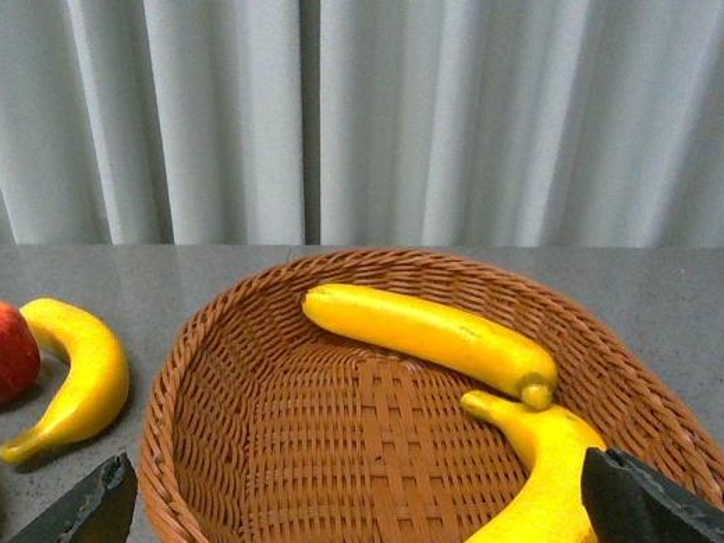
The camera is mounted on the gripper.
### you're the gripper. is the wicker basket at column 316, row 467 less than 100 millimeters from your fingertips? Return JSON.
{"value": false}

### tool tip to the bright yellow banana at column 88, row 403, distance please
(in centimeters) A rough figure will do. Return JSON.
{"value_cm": 28}

